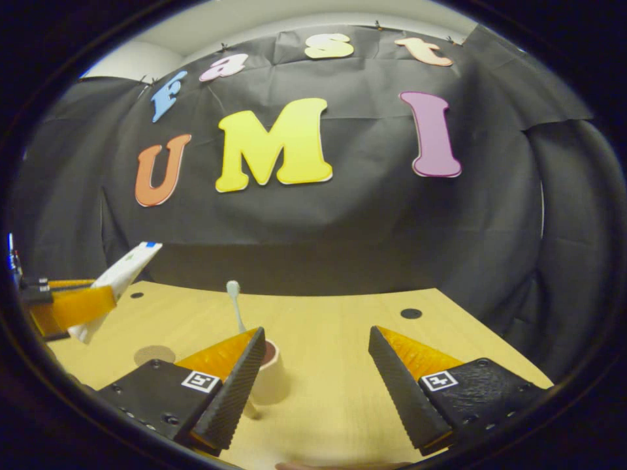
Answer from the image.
[request] Which is nearer in depth, point 348,196 or point 261,382?
[reply] point 261,382
[request] Is point 333,254 set back farther from the camera than point 373,347? Reply YES or NO.
[reply] YES
[request] distance from camera to point 452,298?
[reply] around 52.9 cm
[request] Depth estimate for point 380,167, please.
[reply] around 49.5 cm
[request] Depth of point 330,157 from the viewer?
[reply] around 52.2 cm
[request] How long would a straight line from point 380,167 to point 452,298 be?
[reply] around 50.4 cm
[request] What is the Euclidean distance between point 348,196 and point 333,254?
[reply] around 18.0 cm
